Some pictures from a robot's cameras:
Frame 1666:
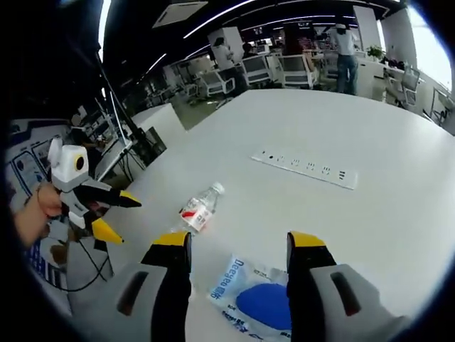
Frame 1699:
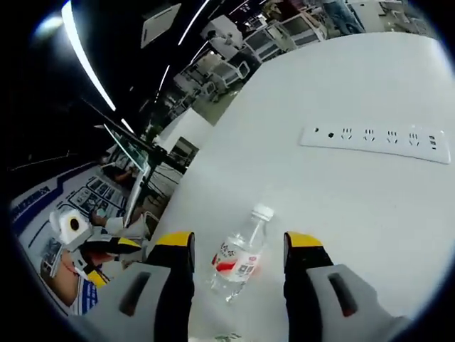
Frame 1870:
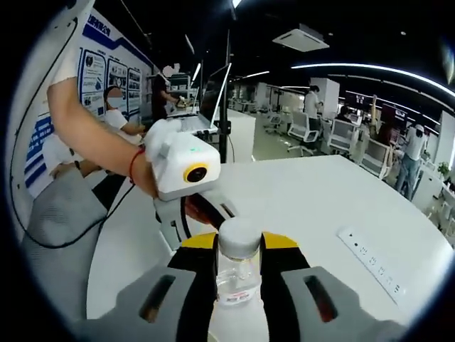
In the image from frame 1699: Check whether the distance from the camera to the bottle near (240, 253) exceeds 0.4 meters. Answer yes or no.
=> No.
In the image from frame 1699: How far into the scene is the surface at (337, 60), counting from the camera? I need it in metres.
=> 0.287
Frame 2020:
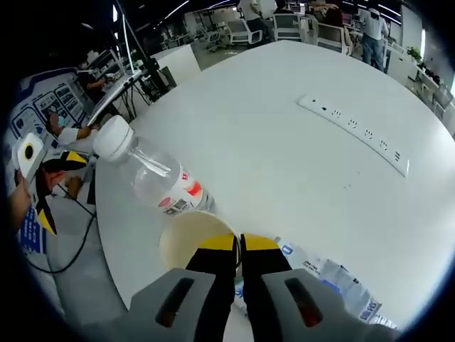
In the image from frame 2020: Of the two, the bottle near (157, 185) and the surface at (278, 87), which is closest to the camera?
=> bottle near (157, 185)
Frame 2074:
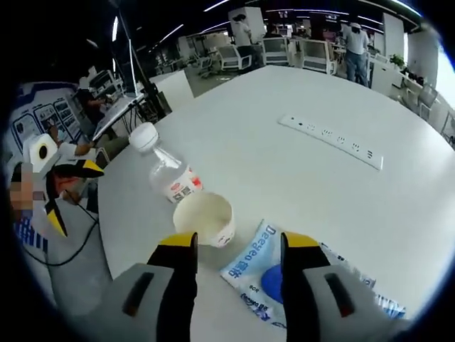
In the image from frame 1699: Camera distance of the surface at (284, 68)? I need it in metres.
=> 0.496
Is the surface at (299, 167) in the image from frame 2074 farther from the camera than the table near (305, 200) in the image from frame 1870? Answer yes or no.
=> No.
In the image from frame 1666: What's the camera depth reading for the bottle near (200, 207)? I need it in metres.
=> 0.295
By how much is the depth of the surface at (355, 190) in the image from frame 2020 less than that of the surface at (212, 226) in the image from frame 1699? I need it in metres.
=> 0.138
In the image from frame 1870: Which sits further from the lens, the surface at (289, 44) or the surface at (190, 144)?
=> surface at (289, 44)
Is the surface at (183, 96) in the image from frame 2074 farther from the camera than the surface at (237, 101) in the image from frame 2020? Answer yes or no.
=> Yes.
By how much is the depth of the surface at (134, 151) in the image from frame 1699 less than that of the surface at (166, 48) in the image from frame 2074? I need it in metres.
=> 3.016
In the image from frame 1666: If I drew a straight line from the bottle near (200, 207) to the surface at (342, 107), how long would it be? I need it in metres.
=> 0.661
